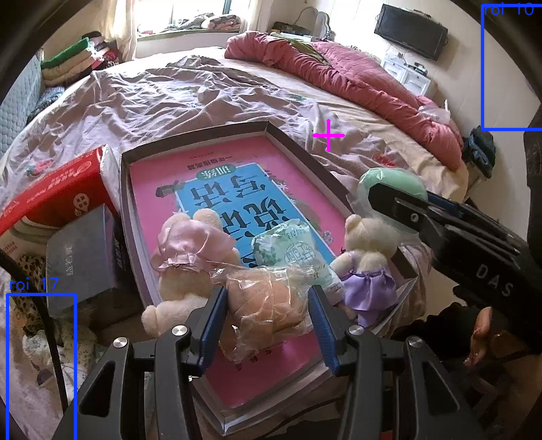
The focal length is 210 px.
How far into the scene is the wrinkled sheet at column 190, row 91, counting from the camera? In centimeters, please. 42.7
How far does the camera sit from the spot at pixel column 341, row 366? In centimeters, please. 6.1
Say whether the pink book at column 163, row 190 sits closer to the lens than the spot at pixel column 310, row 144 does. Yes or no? Yes.
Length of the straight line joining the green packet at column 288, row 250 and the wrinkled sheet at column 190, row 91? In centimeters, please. 52.6
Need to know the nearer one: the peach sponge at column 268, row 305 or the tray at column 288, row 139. peach sponge
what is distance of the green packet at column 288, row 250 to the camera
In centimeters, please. 16.5
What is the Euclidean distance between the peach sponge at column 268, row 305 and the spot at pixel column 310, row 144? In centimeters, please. 29.9
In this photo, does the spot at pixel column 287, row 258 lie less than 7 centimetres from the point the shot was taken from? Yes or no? No.
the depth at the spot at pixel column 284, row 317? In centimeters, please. 10.2
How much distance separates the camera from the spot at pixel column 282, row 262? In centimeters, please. 16.0
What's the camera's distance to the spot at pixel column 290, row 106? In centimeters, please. 41.9
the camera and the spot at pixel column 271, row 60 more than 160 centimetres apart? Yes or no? No.
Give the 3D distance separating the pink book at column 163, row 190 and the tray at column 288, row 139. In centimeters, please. 18.4
